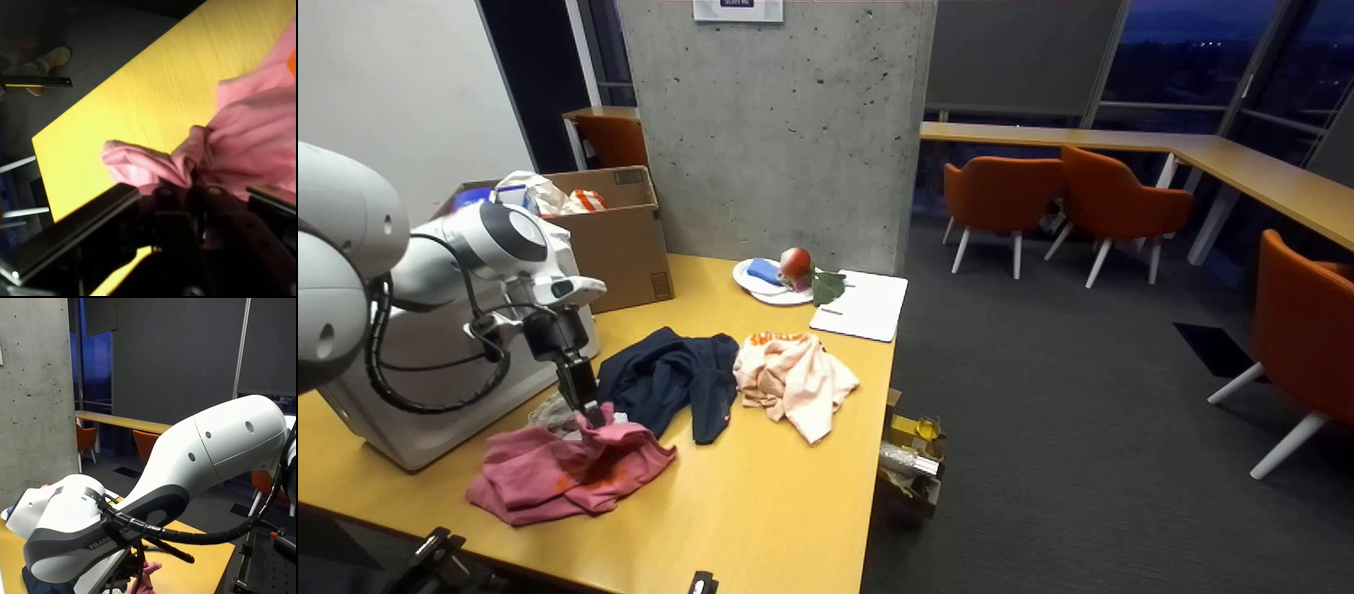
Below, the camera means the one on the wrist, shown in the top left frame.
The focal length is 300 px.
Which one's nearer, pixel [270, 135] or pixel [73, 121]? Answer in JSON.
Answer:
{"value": "pixel [270, 135]"}
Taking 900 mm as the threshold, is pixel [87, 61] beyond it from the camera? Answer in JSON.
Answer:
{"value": true}
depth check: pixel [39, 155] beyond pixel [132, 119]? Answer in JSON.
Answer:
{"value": true}
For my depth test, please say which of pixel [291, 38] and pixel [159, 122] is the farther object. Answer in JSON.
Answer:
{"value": "pixel [159, 122]"}
